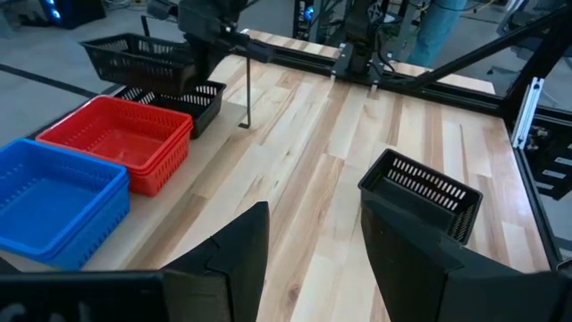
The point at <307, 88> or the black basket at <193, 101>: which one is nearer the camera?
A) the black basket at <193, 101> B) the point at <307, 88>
A)
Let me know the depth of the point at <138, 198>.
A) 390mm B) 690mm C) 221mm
A)
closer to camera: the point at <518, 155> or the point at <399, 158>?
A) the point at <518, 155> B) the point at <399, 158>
B)
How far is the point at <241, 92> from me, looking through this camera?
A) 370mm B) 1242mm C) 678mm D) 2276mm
C)
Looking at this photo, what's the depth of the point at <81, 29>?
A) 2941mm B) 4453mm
A)
